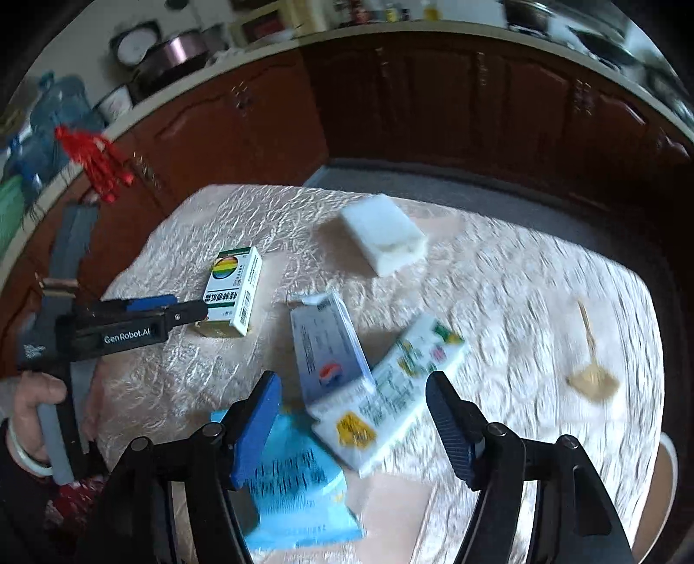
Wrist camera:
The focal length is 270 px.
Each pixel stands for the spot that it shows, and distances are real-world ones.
The estimated distance from point (352, 128) to point (533, 352) is 129cm.
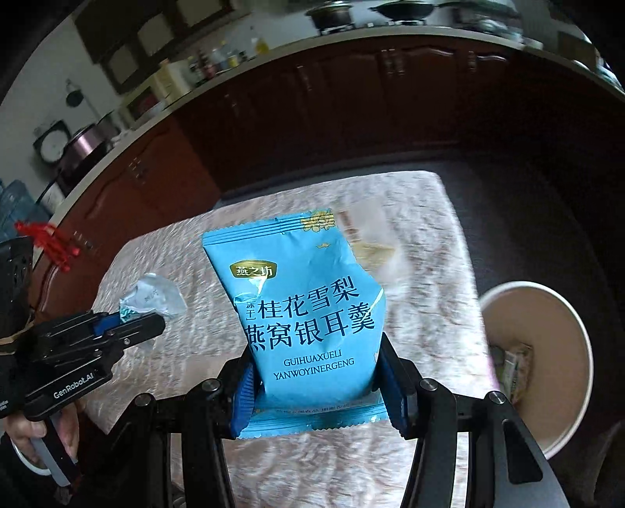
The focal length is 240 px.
The estimated distance from point (447, 207) to point (268, 300) is 28cm.
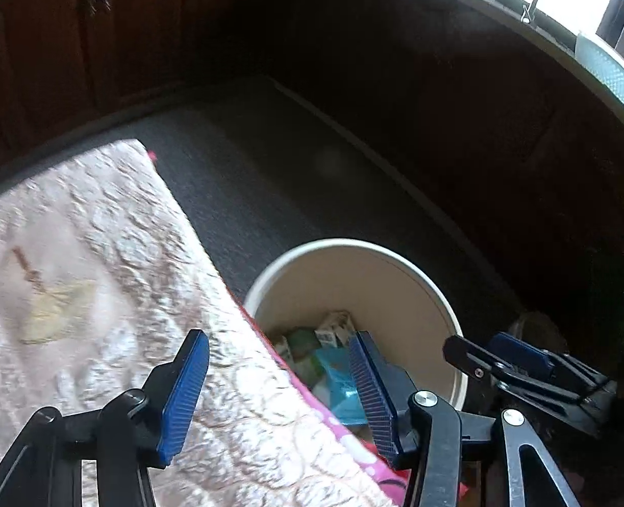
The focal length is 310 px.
The estimated distance from point (327, 370) to point (24, 371) is 36cm.
